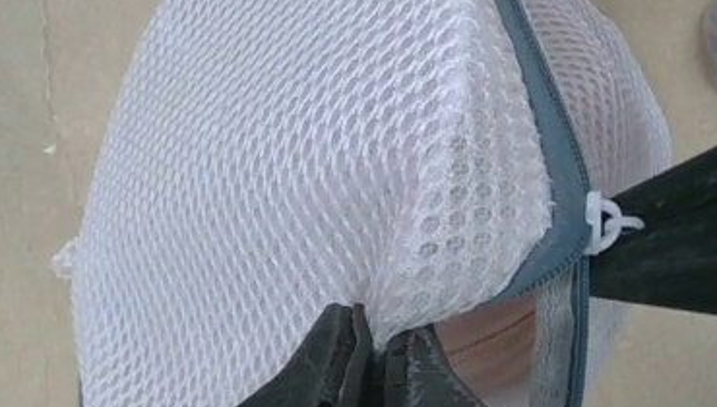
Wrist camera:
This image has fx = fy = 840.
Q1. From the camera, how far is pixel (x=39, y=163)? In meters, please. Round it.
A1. 0.31 m.

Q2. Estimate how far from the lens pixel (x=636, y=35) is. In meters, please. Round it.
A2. 0.28 m.

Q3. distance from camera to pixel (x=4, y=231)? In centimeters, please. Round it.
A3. 31 cm.

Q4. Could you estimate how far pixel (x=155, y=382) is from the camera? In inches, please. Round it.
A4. 7 in.

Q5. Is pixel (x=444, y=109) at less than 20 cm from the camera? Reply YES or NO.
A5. YES.

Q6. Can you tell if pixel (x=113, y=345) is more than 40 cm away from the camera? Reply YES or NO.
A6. NO.

